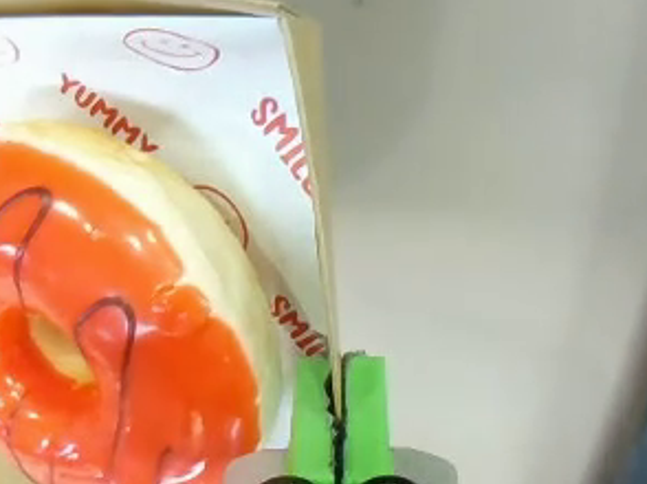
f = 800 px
Find a glossy red donut. Give the pixel, then the depth in millimeters. (Use can't see it if it's out of view.)

(93, 326), 132 millimetres

How far off is point (417, 295) from whoever took this picture? [millimeters]

346

What is the distance between the camera and point (491, 42)? [millimeters]

283

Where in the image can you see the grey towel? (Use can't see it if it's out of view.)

can't see it

